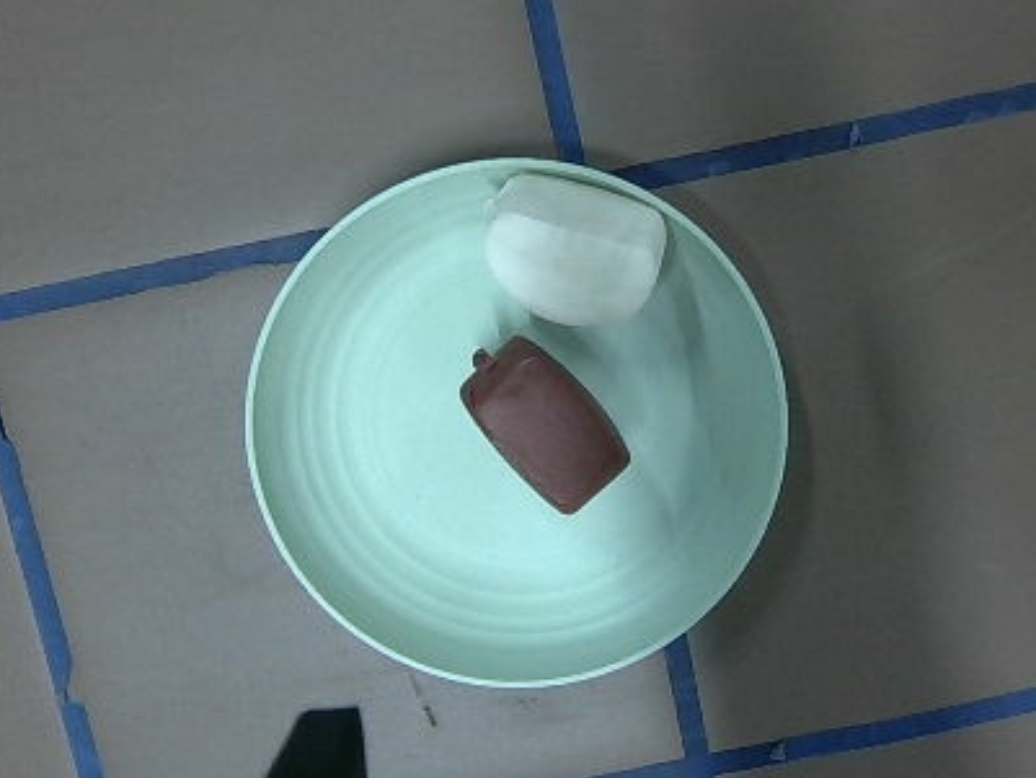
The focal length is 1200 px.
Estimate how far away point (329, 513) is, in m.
0.460
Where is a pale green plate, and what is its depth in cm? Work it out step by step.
Pixel: (401, 520)
Edges: (246, 422), (786, 422)
Size in pixels = 786 - 246 = 540 px
Actual size ≈ 19.9 cm
Depth = focal length * actual size / size in pixels = 1200 * 19.9 / 540 = 44.2 cm
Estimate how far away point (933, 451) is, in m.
0.474
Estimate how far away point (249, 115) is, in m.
0.452
